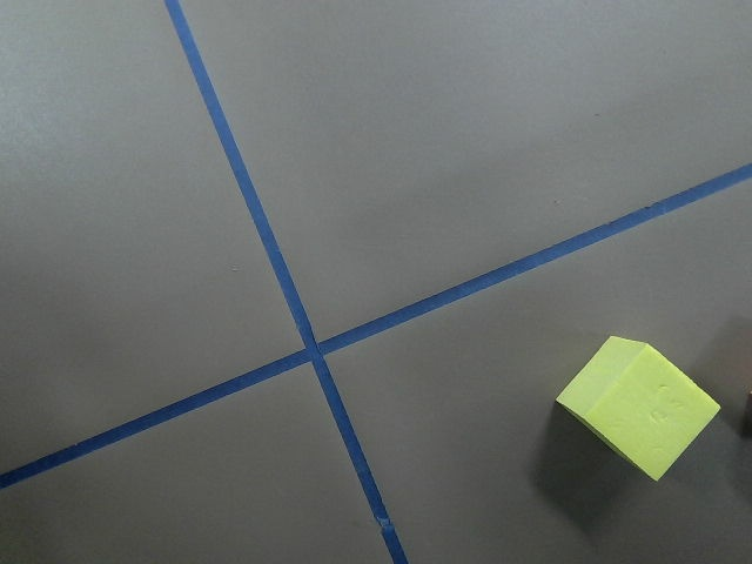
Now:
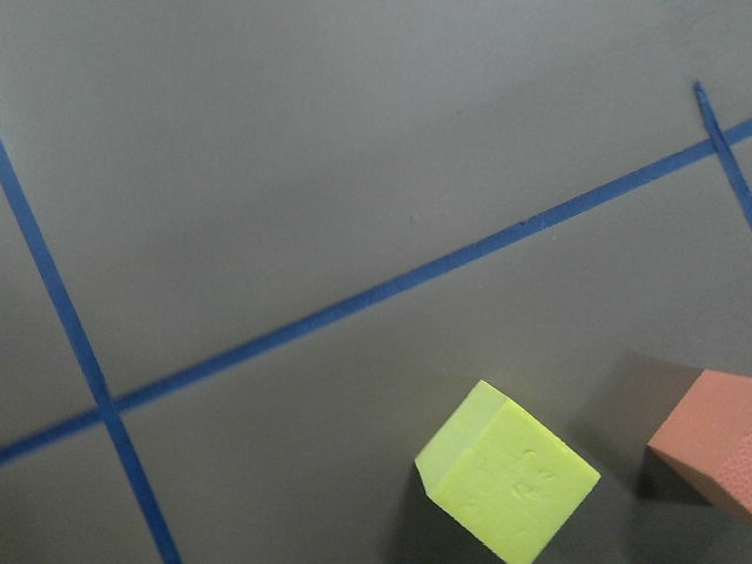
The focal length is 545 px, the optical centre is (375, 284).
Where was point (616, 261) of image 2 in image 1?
[727, 240]
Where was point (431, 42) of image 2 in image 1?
[573, 59]
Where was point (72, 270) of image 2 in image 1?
[287, 242]
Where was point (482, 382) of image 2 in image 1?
[612, 337]
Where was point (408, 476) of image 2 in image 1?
[550, 412]
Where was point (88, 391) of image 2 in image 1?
[299, 337]
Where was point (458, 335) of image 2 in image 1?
[593, 299]
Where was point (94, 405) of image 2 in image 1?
[303, 348]
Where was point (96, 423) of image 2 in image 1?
[305, 362]
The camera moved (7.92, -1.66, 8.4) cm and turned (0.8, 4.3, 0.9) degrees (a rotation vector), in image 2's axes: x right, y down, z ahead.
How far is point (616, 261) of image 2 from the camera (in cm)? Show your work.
Match in image 1: (727, 240)
Lens distortion: small
With the camera's turn undone = (727, 240) rotated by (-0.8, -4.3, -0.9) degrees = (671, 244)
Parallax in x = 671 − 616 = 55 px
Pixels from centre = 671 − 375 = 296 px
Depth = (focal length × move right − pixels from centre × move ahead) ÷ parallax = (545 × 7.92 − 296 × 8.4) ÷ 55 = (4316.4 − 2486.4) ÷ 55 = 1830 ÷ 55 = 33.3 cm
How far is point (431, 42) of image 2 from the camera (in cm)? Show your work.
Match in image 1: (573, 59)
Lens distortion: small
With the camera's turn undone = (573, 59) rotated by (-0.8, -4.3, -0.9) degrees = (524, 70)
Parallax in x = 524 − 431 = 93 px
Pixels from centre = 524 − 375 = 149 px
Depth = (focal length × move right − pixels from centre × move ahead) ÷ parallax = (545 × 7.92 − 149 × 8.4) ÷ 93 = (4316.4 − 1251.6) ÷ 93 = 3064.8 ÷ 93 = 33.0 cm
